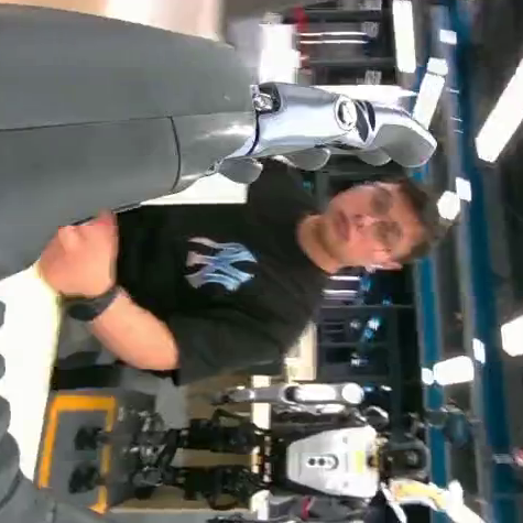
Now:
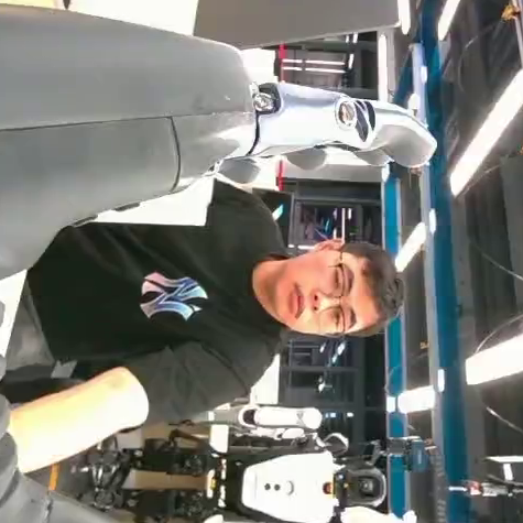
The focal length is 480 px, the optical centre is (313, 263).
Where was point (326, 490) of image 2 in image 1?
[370, 463]
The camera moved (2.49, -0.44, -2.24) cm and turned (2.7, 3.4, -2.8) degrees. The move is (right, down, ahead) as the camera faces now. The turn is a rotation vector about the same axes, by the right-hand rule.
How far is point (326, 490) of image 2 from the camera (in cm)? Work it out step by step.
In image 1: (370, 463)
Lens distortion: small
With the camera's turn undone = (370, 463) rotated by (-2.7, -3.4, 2.8) degrees = (332, 491)
Disparity in x = 332 - 326 = 6 px, too small to triangulate
Depth ≈ 201.4 cm
